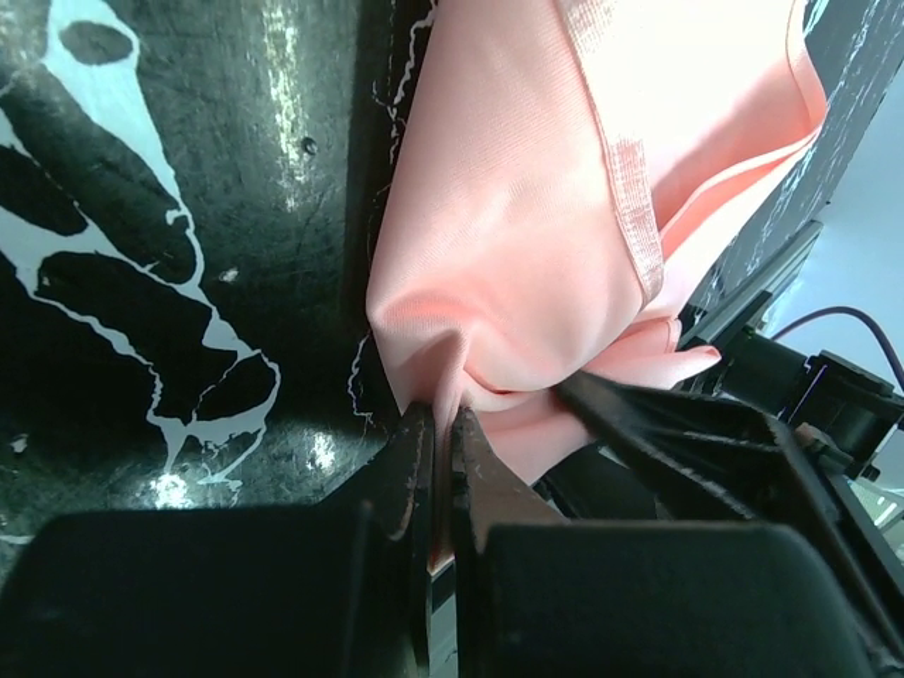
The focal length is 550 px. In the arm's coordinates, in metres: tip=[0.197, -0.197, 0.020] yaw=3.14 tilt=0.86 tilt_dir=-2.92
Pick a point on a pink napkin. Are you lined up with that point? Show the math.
Pink napkin: pixel (595, 144)
Where the gripper would land if lowered vertically: (413, 392)
Gap right in the image ≈ 0.047 m
Gap up in the image ≈ 0.062 m
Image right, in the arm's axes = (cos(yaw), sin(yaw)) = (cos(3.14), sin(3.14)) = (-1.000, 0.002)
Image up, in the arm's axes = (-sin(yaw), cos(yaw)) = (-0.002, -1.000)
Move = gap right × image right + gap up × image up = 0.047 × (-1.000, 0.002) + 0.062 × (-0.002, -1.000) = (-0.047, -0.062) m
New position = tip + move = (0.197, -0.197) + (-0.047, -0.062) = (0.150, -0.259) m
Distance to move = √((-0.047)² + (-0.062)²) = 0.078 m
Lined up (within 0.02 m)? 0.078 ≥ 0.02, so no
